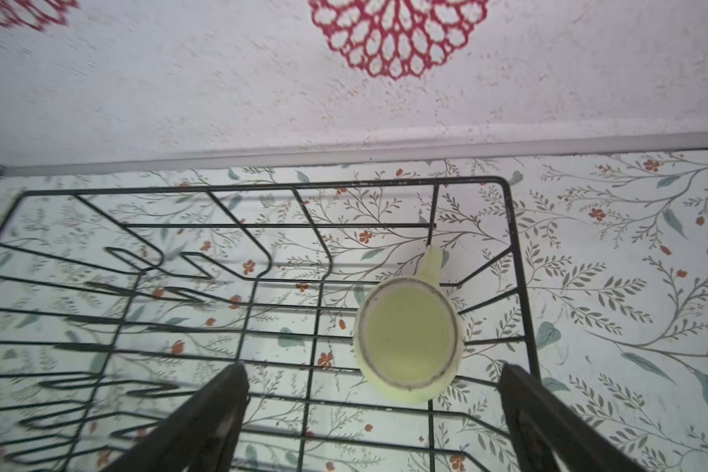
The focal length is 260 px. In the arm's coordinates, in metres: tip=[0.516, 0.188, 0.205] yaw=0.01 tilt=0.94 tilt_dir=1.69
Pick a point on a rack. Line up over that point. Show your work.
Rack: at (132, 379)
Going straight down, the gripper lands at: (388, 377)
Error right in the image ~ -0.294 m
Error up in the image ~ -0.002 m
Image right, in the arm's axes = (cos(yaw), sin(yaw)) = (cos(0.01), sin(0.01)) = (1.000, 0.010)
Image up, in the arm's axes = (-sin(yaw), cos(yaw)) = (-0.010, 1.000)
Move = error right * image right + error up * image up = -0.294 * (1.000, 0.010) + (-0.002) * (-0.010, 1.000) = (-0.294, -0.005) m
Goal = tip + move = (0.516, 0.188) + (-0.294, -0.005) = (0.222, 0.183) m
Length of the move = sqrt((-0.294)**2 + (-0.005)**2) = 0.294 m
Already lined up (within 0.02 m)? 0.294 >= 0.02, so no
